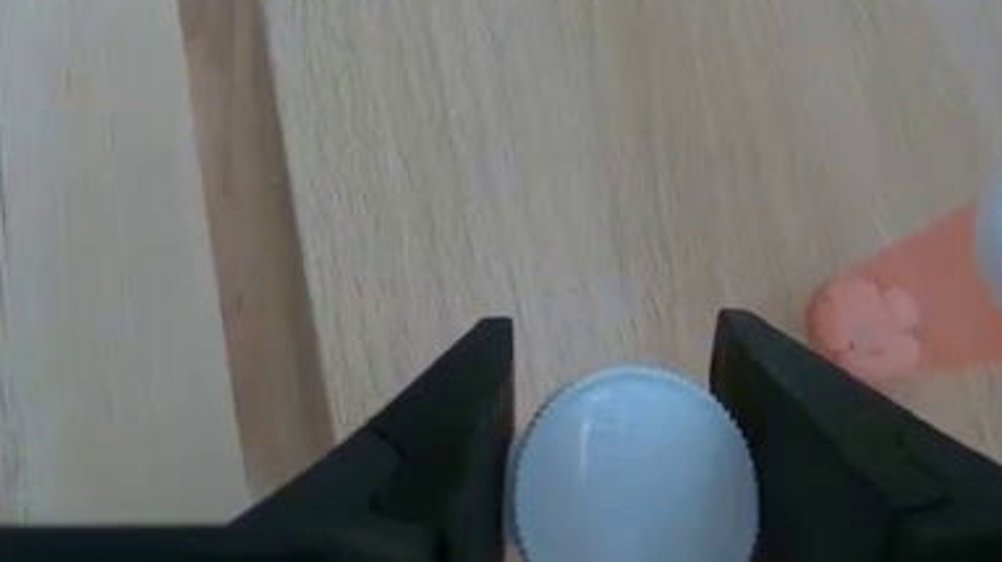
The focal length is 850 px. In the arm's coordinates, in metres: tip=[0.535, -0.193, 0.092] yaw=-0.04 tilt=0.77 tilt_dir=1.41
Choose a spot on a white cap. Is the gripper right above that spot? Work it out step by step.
White cap: pixel (634, 500)
Where the gripper would land: (560, 410)
Gap right in the image ≈ -0.001 m
Gap up in the image ≈ -0.019 m
Image right, in the arm's axes = (cos(yaw), sin(yaw)) = (cos(-0.04), sin(-0.04)) = (0.999, -0.040)
Image up, in the arm's axes = (-sin(yaw), cos(yaw)) = (0.040, 0.999)
Move = gap right × image right + gap up × image up = -0.001 × (0.999, -0.040) + (-0.019) × (0.040, 0.999) = (-0.002, -0.019) m
New position = tip + move = (0.535, -0.193) + (-0.002, -0.019) = (0.533, -0.212) m
Length of the move = √((-0.002)² + (-0.019)²) = 0.019 m
Lined up (within 0.02 m)? 0.019 < 0.02, so yes
